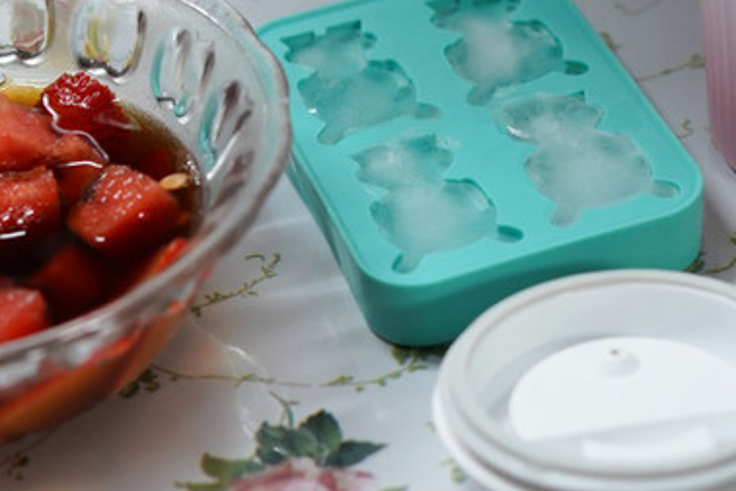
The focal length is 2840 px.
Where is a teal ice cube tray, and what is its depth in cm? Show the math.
Pixel: (476, 147)
Opposite edges: (261, 34), (698, 226)
Size in the image = √((698 − 261)² + (226 − 34)²) = 477 px
Real size ≈ 12.0 cm
Depth = focal length × real size / size in the image = 2840 × 12.0 / 477 = 71.4 cm
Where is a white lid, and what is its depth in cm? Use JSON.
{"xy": [631, 410], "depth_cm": 62.9}
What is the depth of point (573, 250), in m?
0.675
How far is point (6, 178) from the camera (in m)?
0.683
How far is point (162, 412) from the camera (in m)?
0.675
